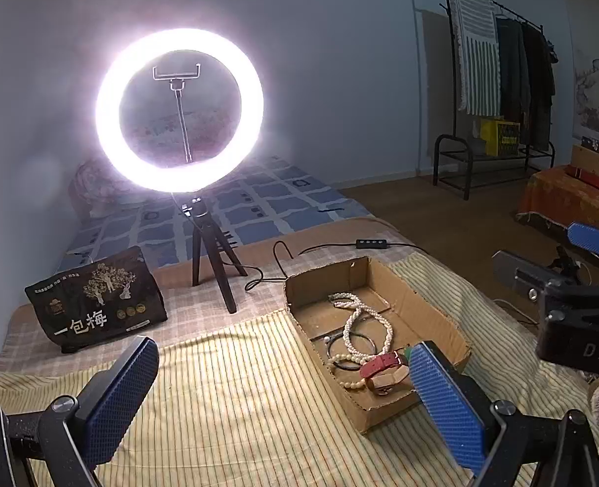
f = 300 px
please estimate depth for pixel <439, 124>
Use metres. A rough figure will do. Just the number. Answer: 2.1
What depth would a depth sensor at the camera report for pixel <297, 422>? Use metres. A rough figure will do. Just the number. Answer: 0.3
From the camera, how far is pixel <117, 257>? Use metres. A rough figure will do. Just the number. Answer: 0.4
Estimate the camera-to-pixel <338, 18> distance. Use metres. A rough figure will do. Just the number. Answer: 1.5
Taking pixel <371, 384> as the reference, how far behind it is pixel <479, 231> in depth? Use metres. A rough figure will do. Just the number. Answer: 1.0
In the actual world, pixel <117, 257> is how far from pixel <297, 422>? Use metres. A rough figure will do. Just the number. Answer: 0.4
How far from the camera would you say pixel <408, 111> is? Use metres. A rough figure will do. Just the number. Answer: 2.0
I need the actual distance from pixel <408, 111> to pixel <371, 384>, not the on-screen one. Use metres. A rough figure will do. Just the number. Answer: 2.1
